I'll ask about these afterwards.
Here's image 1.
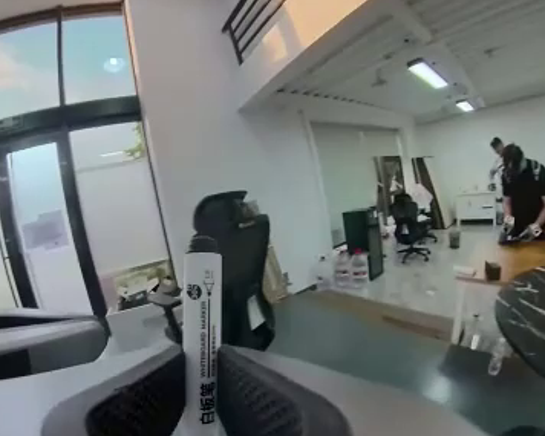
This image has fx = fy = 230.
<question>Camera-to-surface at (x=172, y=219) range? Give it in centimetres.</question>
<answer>245 centimeters</answer>
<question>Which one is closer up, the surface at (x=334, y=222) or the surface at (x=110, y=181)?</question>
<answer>the surface at (x=110, y=181)</answer>
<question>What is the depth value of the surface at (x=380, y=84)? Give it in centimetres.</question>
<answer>280 centimeters</answer>
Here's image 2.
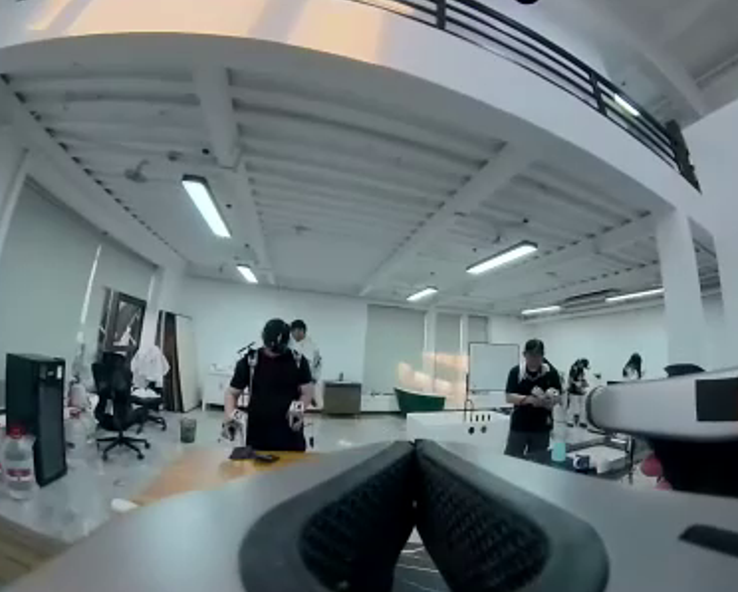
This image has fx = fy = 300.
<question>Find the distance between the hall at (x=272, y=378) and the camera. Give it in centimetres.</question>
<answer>204 centimeters</answer>
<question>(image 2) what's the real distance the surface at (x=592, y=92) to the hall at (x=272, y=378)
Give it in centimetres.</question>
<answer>361 centimeters</answer>
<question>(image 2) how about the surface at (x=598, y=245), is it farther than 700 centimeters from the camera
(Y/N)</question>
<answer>N</answer>
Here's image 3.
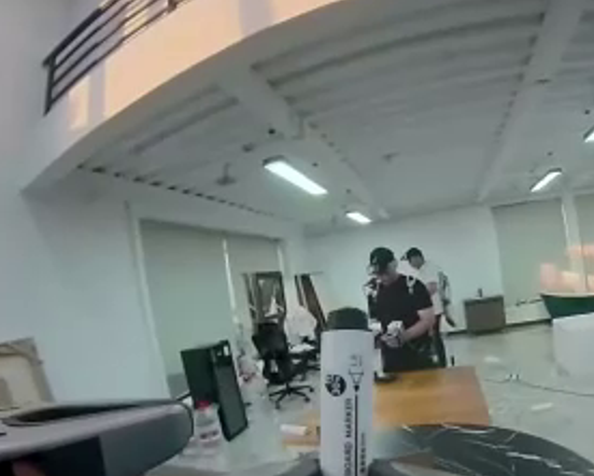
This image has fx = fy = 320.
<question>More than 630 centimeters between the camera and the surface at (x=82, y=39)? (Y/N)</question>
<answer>N</answer>
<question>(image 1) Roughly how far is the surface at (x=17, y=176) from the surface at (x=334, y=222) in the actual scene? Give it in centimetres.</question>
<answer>482 centimeters</answer>
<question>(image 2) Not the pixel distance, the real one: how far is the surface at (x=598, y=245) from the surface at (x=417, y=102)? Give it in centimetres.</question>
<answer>310 centimeters</answer>
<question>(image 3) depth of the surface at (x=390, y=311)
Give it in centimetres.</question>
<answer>227 centimeters</answer>
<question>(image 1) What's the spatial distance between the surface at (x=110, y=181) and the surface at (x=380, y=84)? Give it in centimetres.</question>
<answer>358 centimeters</answer>
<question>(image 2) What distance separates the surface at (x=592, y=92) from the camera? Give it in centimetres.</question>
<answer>194 centimeters</answer>
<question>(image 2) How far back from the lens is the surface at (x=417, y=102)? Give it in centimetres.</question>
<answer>142 centimeters</answer>
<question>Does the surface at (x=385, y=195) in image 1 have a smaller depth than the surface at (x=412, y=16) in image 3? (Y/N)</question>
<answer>N</answer>
